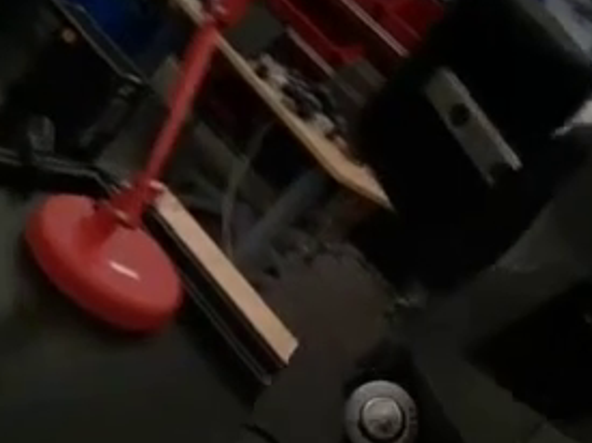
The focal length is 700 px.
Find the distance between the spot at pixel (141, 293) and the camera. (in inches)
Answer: Roughly 22.9 inches.
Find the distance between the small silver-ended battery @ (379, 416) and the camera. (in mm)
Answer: That's 90 millimetres.
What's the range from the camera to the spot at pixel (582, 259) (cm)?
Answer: It's about 14.2 centimetres away.
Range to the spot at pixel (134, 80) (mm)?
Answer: I'd say 2436 millimetres.
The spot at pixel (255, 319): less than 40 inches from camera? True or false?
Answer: True.
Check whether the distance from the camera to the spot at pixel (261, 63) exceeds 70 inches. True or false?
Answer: True.
